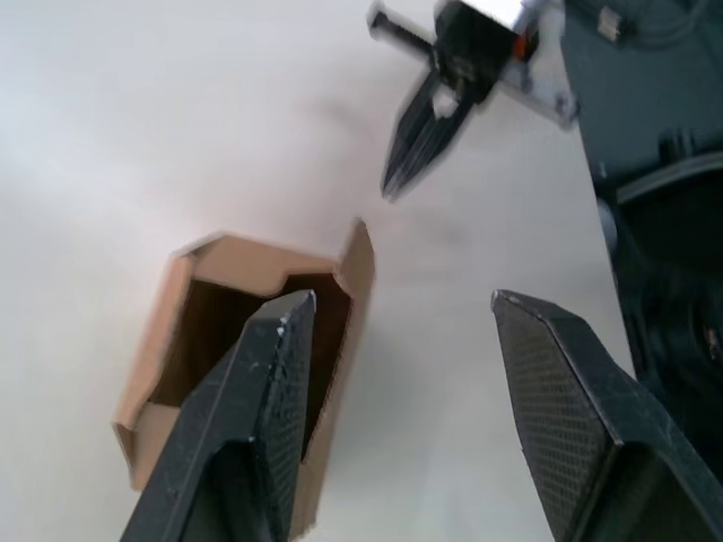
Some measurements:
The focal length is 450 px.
* **depth at the point at x=267, y=483:** 6 cm
* **distance the point at x=582, y=430 to the point at x=267, y=483:** 4 cm
* **farther target (the point at x=552, y=96, the point at x=260, y=312):** the point at x=552, y=96
